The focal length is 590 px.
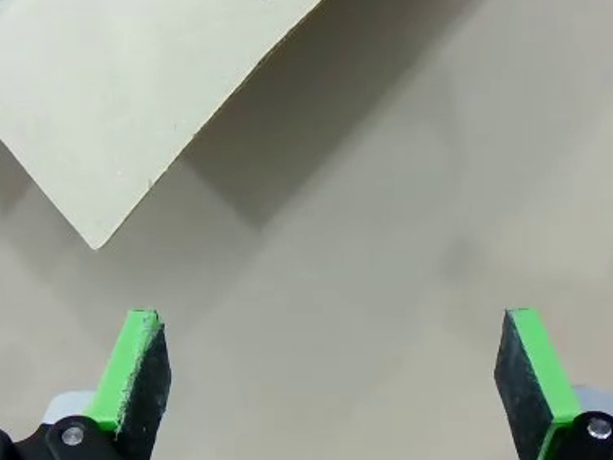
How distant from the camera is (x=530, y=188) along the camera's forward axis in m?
0.288

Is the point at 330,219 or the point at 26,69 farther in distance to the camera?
the point at 330,219

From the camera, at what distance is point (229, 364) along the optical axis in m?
0.310

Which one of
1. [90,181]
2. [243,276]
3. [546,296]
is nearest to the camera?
[90,181]

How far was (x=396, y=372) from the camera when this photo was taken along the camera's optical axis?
29.3 cm

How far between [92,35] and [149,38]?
29mm

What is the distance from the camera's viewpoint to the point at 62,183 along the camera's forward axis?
23.2cm

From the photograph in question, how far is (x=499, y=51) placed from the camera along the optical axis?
297mm

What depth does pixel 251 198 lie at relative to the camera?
1.037 feet

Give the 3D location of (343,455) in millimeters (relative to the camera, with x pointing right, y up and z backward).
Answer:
(18, -119, -294)

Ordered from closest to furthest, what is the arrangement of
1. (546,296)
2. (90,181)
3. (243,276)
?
(90,181) < (546,296) < (243,276)

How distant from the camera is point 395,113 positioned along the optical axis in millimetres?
305

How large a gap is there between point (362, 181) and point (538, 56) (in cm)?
11.9

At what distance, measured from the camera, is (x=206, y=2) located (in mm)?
227

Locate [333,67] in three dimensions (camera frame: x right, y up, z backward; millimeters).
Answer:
(14, 88, -314)

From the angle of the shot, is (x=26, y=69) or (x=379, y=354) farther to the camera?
(x=379, y=354)

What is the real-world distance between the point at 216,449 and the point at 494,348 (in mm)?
158

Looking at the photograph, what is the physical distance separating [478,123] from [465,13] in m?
0.064

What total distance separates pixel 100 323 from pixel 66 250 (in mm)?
49

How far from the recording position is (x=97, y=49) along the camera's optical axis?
234mm

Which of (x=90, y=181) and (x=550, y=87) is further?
(x=550, y=87)

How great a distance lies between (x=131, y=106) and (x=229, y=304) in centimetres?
12.6

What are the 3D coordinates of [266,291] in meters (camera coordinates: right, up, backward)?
(-0.021, -0.032, -0.310)
